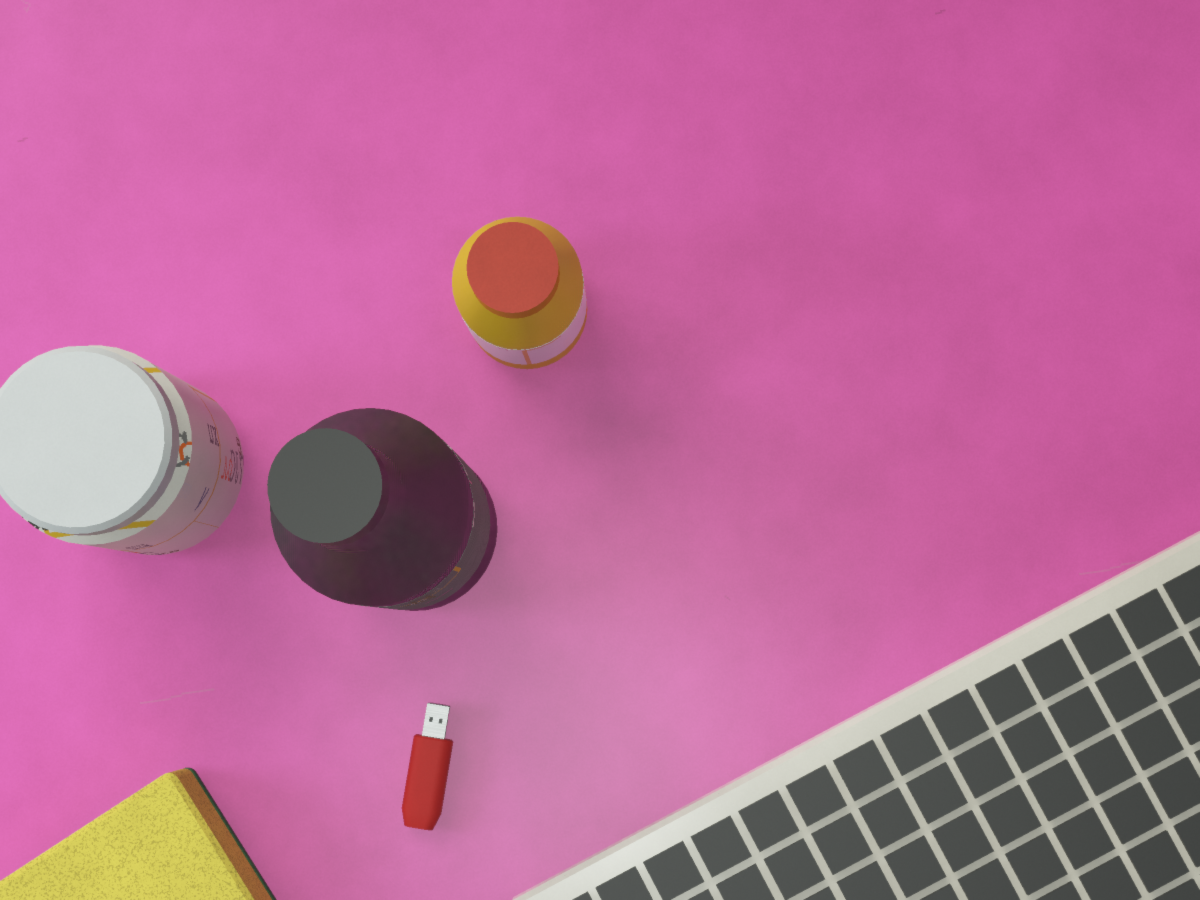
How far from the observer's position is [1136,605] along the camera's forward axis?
0.777 meters

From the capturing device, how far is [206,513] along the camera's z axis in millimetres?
762

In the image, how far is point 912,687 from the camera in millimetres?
781

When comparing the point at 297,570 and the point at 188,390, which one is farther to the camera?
the point at 188,390

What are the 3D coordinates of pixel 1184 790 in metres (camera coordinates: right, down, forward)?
(0.205, 0.120, 0.772)

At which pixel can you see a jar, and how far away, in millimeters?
(116, 452), 686 millimeters

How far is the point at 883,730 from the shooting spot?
77.8 centimetres

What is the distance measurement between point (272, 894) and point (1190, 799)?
0.328m

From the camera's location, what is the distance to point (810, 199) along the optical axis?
0.809m

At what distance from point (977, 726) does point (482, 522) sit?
0.194m

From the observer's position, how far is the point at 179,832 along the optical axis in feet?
2.489

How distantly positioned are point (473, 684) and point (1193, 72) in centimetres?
34.7

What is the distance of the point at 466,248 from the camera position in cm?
74.0

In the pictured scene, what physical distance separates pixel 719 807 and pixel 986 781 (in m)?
0.094

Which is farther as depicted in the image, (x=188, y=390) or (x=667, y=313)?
(x=667, y=313)

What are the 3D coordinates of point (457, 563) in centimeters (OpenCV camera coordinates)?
(-4.4, 3.5, 68.5)

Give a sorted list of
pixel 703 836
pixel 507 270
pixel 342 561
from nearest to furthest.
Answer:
pixel 342 561, pixel 507 270, pixel 703 836

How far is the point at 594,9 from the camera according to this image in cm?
81.6
